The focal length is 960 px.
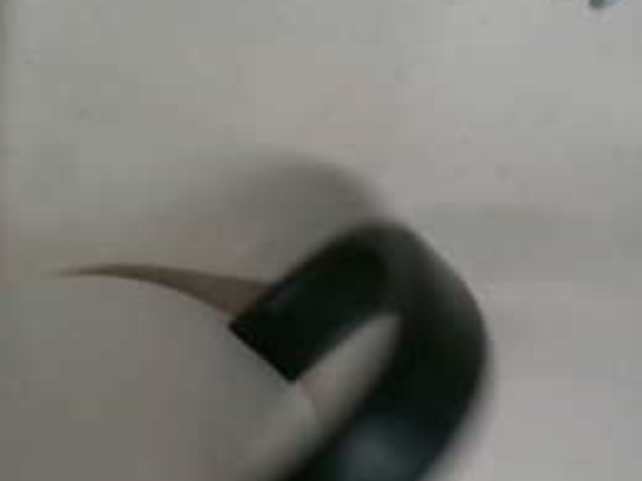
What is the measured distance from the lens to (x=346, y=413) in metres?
0.125

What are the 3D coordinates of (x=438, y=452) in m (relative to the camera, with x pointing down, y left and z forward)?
(0.028, -0.016, 0.125)

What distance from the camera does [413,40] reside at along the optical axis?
0.150m

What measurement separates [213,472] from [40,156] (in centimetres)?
6.5

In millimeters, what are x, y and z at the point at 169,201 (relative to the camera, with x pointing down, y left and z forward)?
(-6, 26, 167)

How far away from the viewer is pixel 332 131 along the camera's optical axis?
0.158 m

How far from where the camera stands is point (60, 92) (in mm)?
159

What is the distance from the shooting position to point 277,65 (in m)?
0.154

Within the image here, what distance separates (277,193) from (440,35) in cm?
3.8

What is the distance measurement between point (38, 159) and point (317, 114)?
4.8 cm

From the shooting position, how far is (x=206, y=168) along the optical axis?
16.3 cm

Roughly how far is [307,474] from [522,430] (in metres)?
0.073

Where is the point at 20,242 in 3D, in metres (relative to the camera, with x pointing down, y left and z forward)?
(0.001, 0.053, 0.173)

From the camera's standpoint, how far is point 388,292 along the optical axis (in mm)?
156

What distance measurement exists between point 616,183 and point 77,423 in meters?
0.093

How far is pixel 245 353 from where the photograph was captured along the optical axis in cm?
16.7

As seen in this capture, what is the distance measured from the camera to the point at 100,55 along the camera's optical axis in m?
0.155

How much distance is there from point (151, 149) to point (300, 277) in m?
0.033
